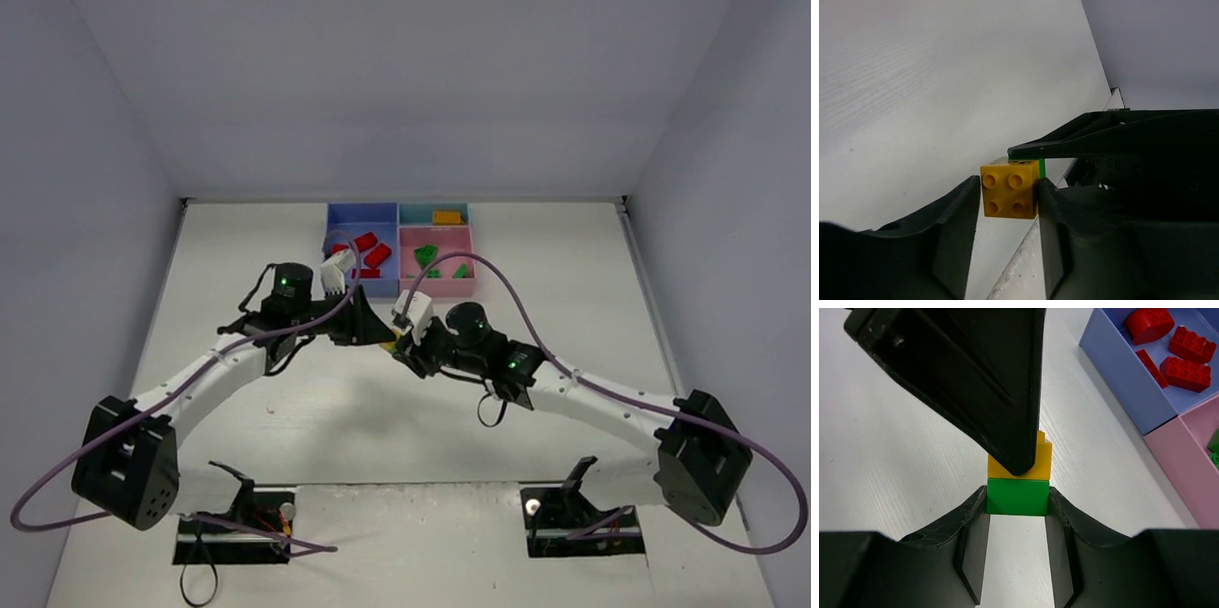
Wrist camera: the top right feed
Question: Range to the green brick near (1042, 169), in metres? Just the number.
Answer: 0.161

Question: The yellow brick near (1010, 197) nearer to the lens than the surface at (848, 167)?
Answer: yes

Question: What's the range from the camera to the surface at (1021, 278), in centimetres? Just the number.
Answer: 39.0

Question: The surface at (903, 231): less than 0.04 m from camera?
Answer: no

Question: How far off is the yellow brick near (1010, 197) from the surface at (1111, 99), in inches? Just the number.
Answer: 25.2

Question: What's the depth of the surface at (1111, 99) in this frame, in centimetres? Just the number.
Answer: 69.0

